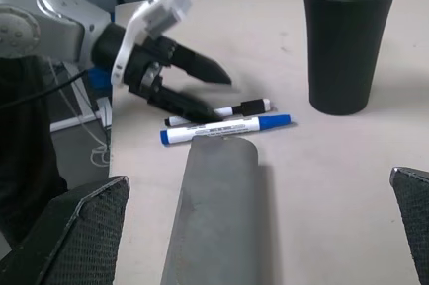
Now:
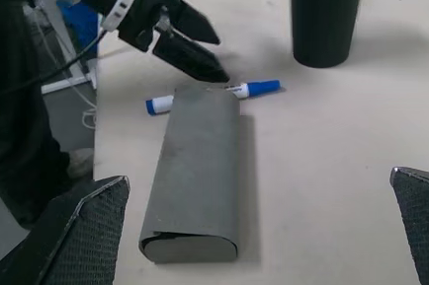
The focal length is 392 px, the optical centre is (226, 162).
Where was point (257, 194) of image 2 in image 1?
[279, 252]
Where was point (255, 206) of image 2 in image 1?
[277, 265]
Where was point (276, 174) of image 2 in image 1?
[298, 229]
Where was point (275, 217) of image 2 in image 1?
[299, 278]
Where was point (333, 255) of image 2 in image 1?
out of view
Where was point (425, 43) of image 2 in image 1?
out of view
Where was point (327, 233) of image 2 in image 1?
out of view
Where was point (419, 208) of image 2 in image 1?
on the gripper
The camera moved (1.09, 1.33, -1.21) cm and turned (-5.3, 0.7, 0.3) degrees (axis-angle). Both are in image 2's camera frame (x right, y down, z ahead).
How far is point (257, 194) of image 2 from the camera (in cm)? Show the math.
Same point in image 1: (279, 252)
Lens distortion: small
Without the rotation = (279, 252) rotated by (5.3, -0.7, -0.3) degrees = (274, 214)
Disparity in y = 214 - 194 = 20 px
Pixels from centre = 214 - 162 = 52 px
Depth = (focal length * move down - pixels from centre * move ahead) / disparity = (392 * 1.33 - 52 * (-1.21)) / 20 = (521.36 - (-62.92)) / 20 = 584.28 / 20 = 29.2 cm
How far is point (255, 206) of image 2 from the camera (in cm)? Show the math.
Same point in image 1: (277, 265)
Lens distortion: small
Without the rotation = (277, 265) rotated by (5.3, -0.7, -0.3) degrees = (272, 227)
Disparity in y = 227 - 206 = 21 px
Pixels from centre = 227 - 162 = 65 px
Depth = (focal length * move down - pixels from centre * move ahead) / disparity = (392 * 1.33 - 65 * (-1.21)) / 21 = (521.36 - (-78.65)) / 21 = 600.01 / 21 = 28.6 cm
